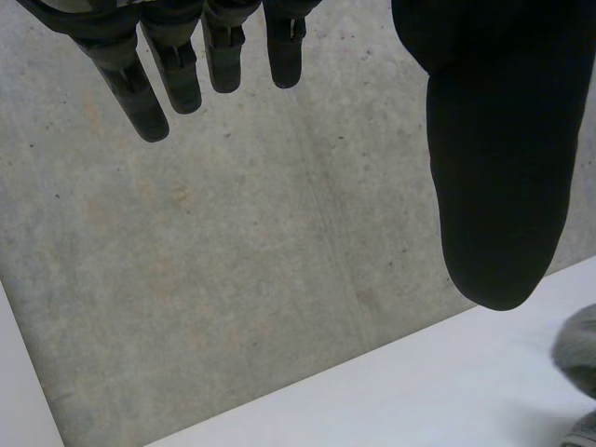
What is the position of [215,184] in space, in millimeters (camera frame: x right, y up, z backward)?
(-154, 77, -677)

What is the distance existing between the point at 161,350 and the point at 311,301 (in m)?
0.29

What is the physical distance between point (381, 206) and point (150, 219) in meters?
0.44

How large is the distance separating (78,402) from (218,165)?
48.7cm

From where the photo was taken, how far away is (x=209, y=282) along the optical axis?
26.64 inches

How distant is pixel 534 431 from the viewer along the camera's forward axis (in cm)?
42.9

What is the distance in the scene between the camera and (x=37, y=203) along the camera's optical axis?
2.037 feet

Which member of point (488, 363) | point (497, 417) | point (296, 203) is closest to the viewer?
point (497, 417)

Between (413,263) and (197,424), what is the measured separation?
51.9 centimetres

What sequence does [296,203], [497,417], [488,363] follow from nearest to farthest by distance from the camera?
1. [497,417]
2. [488,363]
3. [296,203]

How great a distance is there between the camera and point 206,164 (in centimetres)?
67.3

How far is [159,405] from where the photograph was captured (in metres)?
0.66

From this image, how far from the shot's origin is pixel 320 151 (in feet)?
2.35

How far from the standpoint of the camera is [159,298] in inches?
25.99

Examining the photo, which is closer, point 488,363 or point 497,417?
point 497,417

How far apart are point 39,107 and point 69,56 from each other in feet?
0.34

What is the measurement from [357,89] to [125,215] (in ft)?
1.65

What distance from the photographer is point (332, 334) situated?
725mm

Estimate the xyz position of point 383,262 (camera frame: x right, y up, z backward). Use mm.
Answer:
(171, -72, -745)

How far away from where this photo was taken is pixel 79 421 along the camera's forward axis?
636 mm

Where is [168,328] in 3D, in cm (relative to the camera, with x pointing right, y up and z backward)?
(-23.8, -18.5, -66.3)

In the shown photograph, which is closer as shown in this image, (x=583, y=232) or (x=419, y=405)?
(x=419, y=405)

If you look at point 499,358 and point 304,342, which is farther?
point 304,342
